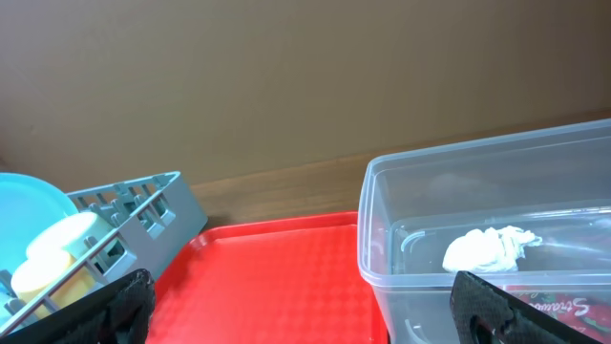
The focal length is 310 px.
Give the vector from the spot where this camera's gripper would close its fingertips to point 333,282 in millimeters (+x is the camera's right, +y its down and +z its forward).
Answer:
(34, 85, 239)

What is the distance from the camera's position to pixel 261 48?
1.862 feet

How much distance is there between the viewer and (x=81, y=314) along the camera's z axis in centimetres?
6.5

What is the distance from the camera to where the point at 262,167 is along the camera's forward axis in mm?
685

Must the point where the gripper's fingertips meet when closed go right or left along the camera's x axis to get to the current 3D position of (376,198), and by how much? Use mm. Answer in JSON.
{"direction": "right", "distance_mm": 73}

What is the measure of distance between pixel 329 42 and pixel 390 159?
298mm

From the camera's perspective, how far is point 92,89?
67.8cm

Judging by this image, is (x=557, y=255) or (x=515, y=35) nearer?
(x=557, y=255)

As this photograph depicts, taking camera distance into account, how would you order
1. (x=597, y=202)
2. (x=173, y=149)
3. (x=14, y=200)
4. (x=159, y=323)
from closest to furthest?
(x=597, y=202) < (x=159, y=323) < (x=14, y=200) < (x=173, y=149)

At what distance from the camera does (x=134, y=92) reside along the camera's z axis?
661mm

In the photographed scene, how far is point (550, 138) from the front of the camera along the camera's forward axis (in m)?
0.285

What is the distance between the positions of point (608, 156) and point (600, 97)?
0.319m

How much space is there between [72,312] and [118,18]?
691 millimetres

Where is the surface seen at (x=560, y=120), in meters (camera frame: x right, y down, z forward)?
(0.424, -0.082, 0.503)

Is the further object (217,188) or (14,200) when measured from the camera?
(217,188)

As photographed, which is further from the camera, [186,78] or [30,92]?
[30,92]

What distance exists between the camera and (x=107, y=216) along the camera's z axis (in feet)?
1.857

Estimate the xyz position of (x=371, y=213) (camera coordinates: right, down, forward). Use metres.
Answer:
(0.060, 0.037, 0.270)

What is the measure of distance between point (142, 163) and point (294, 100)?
41.7 centimetres

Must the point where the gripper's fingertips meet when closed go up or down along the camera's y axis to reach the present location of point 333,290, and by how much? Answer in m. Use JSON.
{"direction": "down", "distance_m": 0.091}

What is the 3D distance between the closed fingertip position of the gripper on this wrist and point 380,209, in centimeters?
24.2

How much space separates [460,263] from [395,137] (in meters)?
0.356

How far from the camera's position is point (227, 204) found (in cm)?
59.0

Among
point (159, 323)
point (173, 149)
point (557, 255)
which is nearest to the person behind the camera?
point (557, 255)

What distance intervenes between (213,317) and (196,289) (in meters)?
0.066

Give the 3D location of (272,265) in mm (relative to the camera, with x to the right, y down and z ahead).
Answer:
(-38, 118, 390)

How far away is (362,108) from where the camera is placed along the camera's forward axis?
58.2cm
